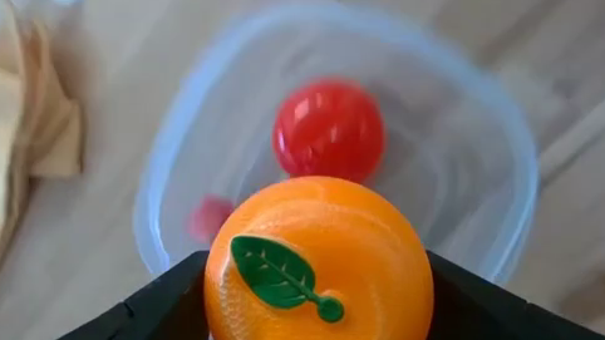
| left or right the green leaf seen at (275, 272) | Left |
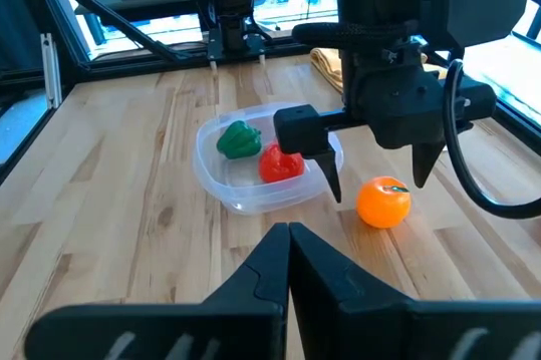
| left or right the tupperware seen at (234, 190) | Left |
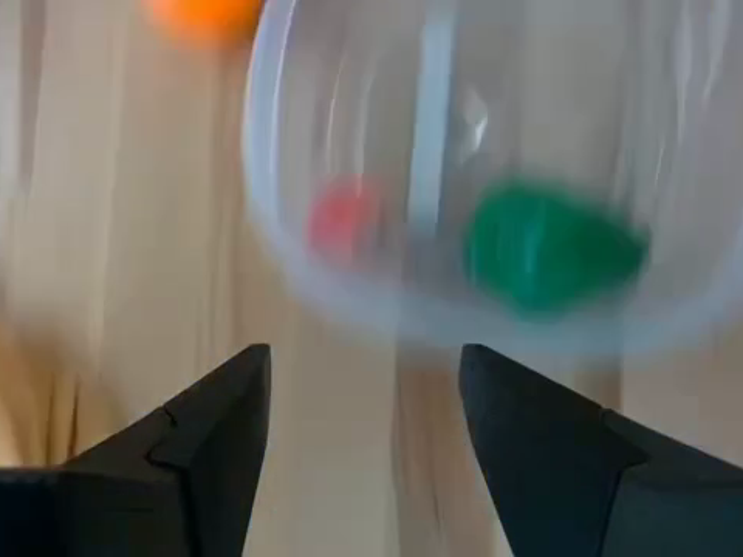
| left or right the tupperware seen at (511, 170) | Right |
